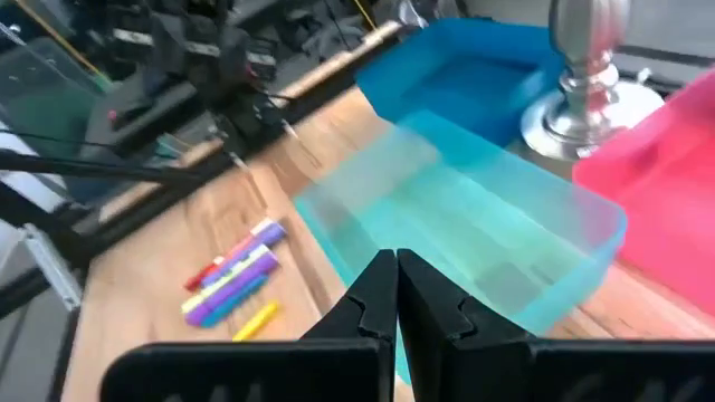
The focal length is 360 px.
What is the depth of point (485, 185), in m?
0.388
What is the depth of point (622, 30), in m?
0.280
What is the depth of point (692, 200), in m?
0.290
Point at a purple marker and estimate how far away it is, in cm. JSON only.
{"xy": [266, 235], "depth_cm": 46.0}
